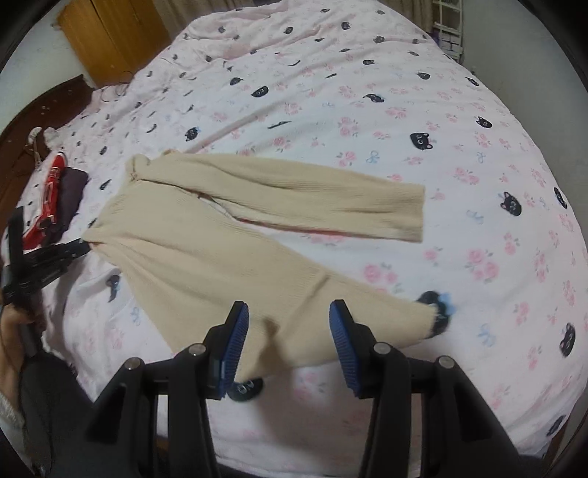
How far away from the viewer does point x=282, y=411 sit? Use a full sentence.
The estimated depth of point x=282, y=411 from the camera is 13.7 cm.
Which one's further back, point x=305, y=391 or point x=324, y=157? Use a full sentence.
Between point x=305, y=391 and point x=324, y=157, the one lying at greater depth is point x=324, y=157.
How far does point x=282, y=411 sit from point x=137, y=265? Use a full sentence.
The distance of point x=137, y=265 from point x=282, y=411 is about 19.3 cm.
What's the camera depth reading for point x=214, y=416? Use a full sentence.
Looking through the camera, point x=214, y=416 is about 14.5 cm away.
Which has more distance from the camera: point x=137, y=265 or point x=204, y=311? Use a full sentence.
Seen from the camera, of point x=204, y=311 and point x=137, y=265 the further one is point x=137, y=265.
